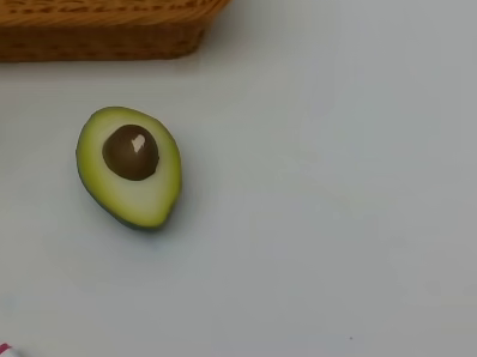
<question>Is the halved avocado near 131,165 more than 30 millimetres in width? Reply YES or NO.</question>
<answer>YES.</answer>
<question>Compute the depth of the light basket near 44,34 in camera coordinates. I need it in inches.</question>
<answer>Approx. 20.9 inches.</answer>
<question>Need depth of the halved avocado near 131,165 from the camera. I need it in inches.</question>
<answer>Approx. 17.3 inches.</answer>
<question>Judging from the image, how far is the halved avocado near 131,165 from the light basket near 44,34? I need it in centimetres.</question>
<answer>Approx. 14.8 centimetres.</answer>
